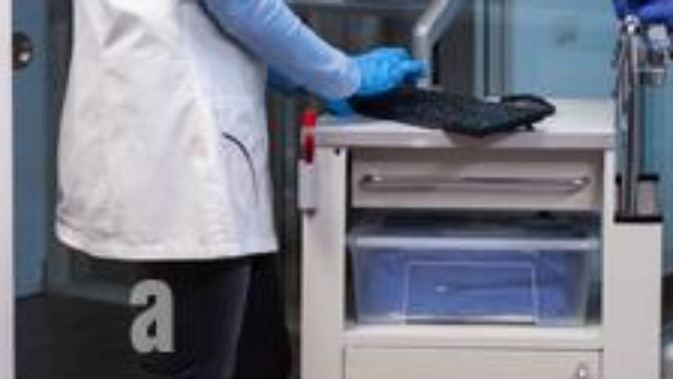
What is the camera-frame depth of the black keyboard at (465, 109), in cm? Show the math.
Opposite edges: (350, 104), (549, 117)
Physical size across the line of sight: about 32.8 cm
Apparent size = sqrt((549 - 350)^2 + (117 - 104)^2) = 199 px
Focal length: about 1840 px
Depth = focal length * physical size / apparent size = 1840 * 32.8 / 199 = 303.3 cm
